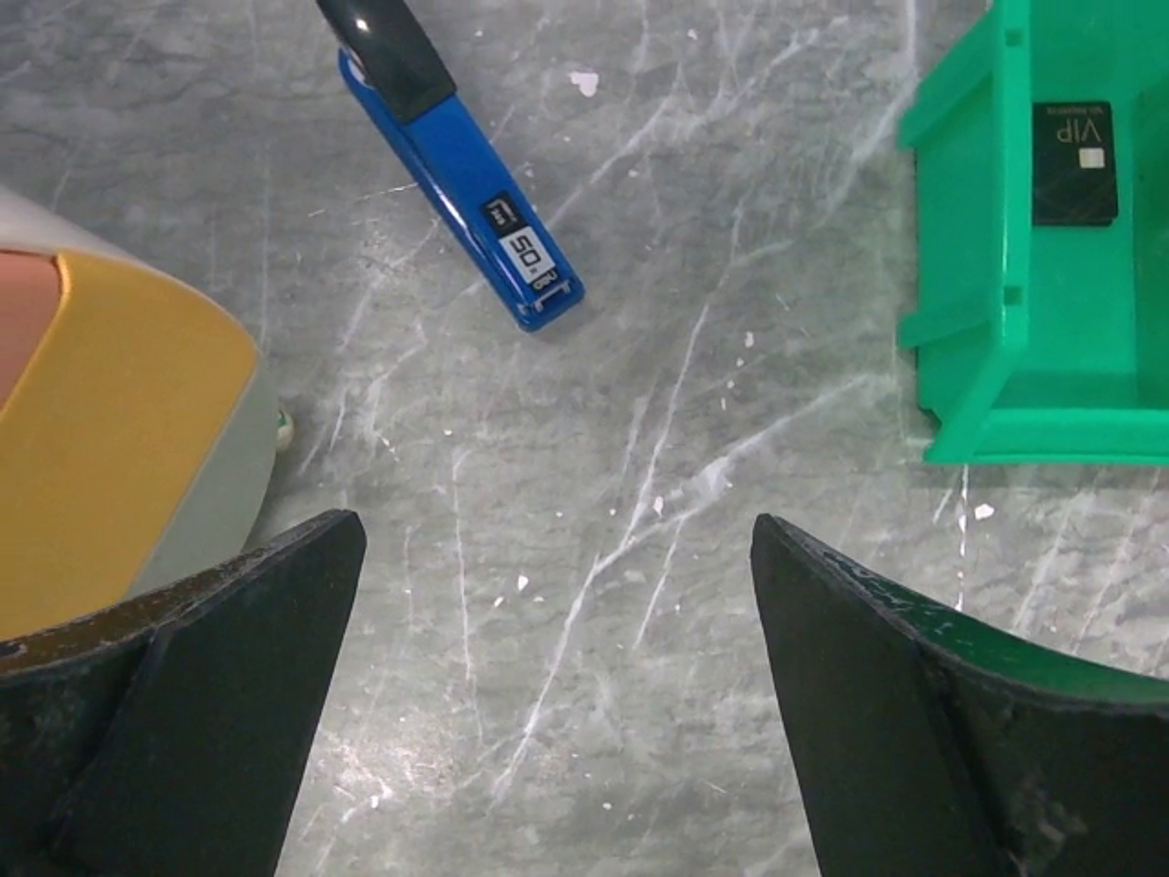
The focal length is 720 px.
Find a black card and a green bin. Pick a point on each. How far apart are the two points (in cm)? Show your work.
Black card: pixel (1073, 192), depth ≈ 31.7 cm
Green bin: pixel (1045, 366), depth ≈ 31.9 cm
Offset in the image plane ≈ 7.9 cm
Depth offset = 31.9 - 31.7 = 0.2 cm
Distance = sqrt(offset in the image plane^2 + depth offset^2) = sqrt(7.9^2 + 0.2^2) = 7.9 cm
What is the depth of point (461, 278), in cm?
31.3
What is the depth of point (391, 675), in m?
0.30
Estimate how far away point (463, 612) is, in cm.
30.7
